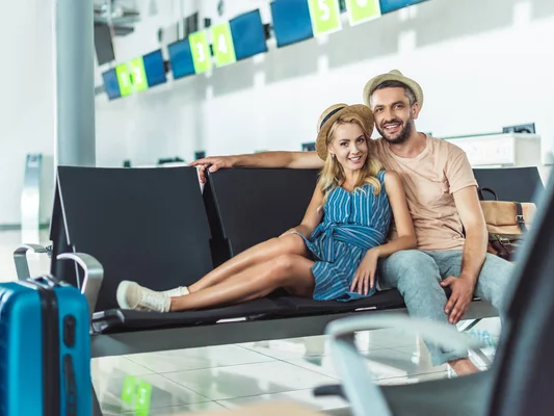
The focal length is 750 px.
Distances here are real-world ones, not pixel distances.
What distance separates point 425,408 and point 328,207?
5.95ft

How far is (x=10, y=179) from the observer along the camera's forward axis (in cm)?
980

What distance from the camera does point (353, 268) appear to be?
3.05 m

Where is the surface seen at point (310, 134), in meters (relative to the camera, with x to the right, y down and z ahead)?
(0.38, -0.85, 8.70)

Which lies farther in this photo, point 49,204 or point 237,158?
point 49,204

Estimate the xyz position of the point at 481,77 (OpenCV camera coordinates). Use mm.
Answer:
(1707, -1087, 6276)

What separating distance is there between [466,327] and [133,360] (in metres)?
1.72

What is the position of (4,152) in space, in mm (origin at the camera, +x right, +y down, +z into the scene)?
(-3518, -718, 9777)

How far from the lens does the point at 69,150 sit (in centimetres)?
798

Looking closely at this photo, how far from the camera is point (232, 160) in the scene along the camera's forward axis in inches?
133

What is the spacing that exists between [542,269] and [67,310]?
4.58ft

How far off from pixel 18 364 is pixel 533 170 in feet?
9.84

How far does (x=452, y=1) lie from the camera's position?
6.59m

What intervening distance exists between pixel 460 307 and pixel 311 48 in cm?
637

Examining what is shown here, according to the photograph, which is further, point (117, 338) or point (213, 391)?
point (213, 391)

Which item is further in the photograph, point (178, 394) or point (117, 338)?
point (178, 394)

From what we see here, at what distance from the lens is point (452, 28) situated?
6586 mm

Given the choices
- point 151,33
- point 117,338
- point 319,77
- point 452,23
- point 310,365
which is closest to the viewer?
point 117,338

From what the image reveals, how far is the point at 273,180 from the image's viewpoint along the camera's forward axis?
11.3 feet

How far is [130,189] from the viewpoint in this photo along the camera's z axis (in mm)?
3153

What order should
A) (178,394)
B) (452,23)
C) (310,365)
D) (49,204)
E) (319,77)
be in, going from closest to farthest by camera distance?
(178,394) < (310,365) < (452,23) < (319,77) < (49,204)

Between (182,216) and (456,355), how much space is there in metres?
1.30

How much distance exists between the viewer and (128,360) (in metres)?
3.99
